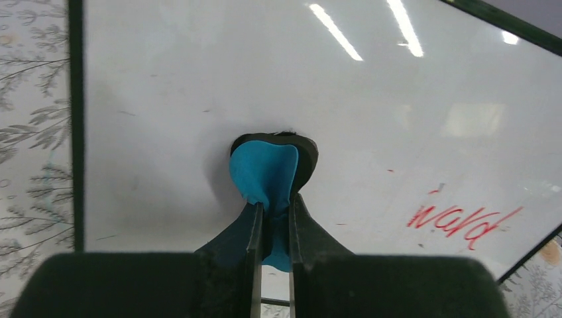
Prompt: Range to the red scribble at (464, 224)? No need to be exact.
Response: Maybe 18 cm.

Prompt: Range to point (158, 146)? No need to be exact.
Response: Maybe 13 cm.

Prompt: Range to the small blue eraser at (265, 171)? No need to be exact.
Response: Maybe 12 cm.

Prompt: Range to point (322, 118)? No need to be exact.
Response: Maybe 13 cm.

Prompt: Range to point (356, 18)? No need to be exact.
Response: Maybe 11 cm.

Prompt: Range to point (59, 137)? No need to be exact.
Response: Maybe 22 cm.

